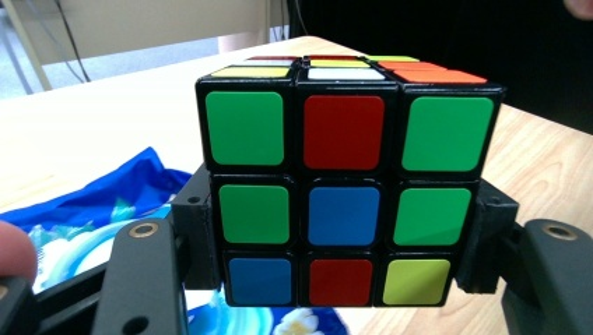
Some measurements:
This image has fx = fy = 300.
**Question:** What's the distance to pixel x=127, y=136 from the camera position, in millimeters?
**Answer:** 311 mm.

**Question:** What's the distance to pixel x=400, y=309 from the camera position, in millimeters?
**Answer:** 184 mm.

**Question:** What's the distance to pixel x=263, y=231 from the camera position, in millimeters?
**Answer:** 72 mm.

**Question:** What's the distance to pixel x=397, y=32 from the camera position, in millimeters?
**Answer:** 1117 mm.

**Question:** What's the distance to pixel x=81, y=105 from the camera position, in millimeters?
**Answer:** 354 mm.

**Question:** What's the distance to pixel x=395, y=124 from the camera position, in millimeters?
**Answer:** 61 mm.

